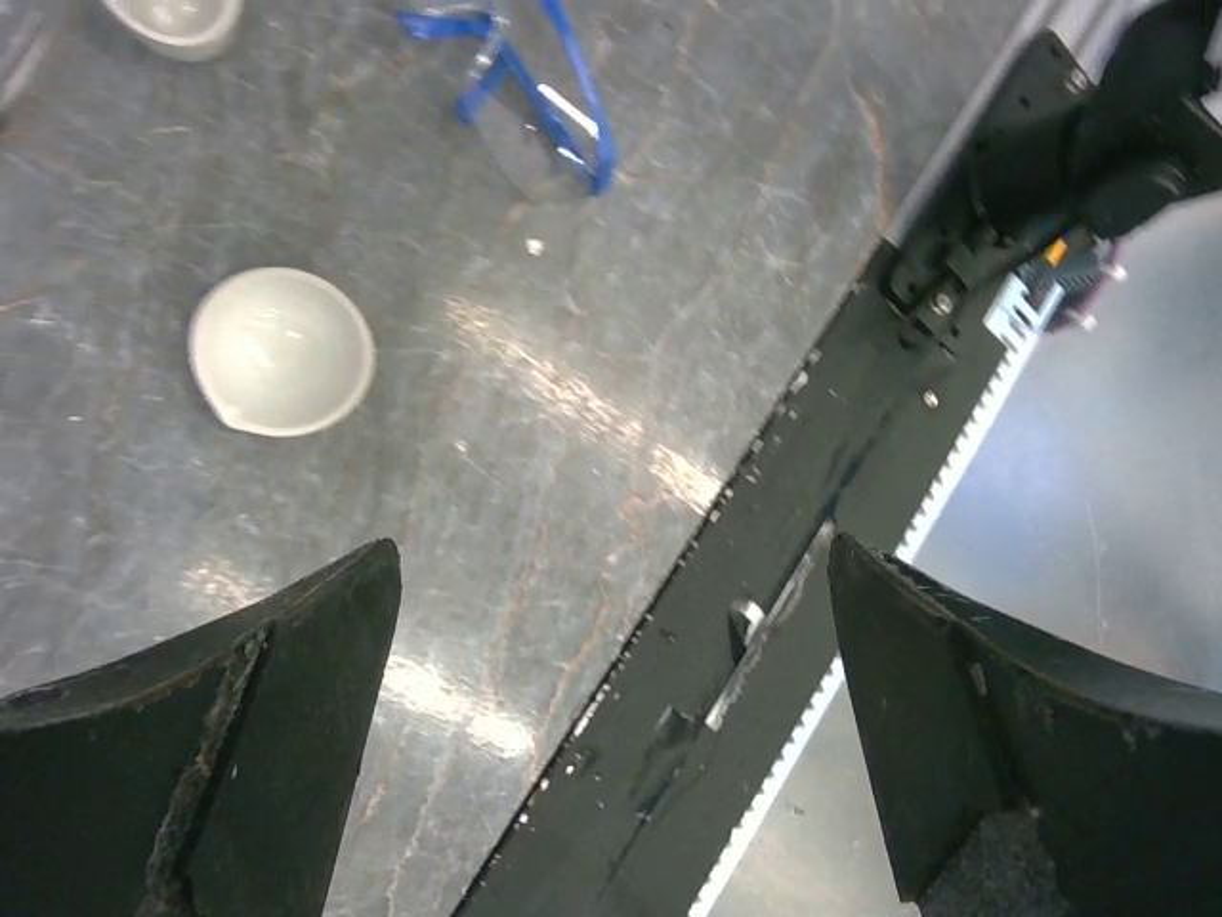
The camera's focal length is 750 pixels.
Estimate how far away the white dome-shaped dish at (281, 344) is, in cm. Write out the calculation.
True size ≈ 6.5 cm
Edges: (282, 268), (282, 436)
Apparent size = 436 - 268 = 168 px
Depth = focal length * true size / apparent size = 750 * 6.5 / 168 = 29.0 cm
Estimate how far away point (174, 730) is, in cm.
7.5
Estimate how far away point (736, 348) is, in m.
0.390
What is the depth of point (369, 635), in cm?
13.1
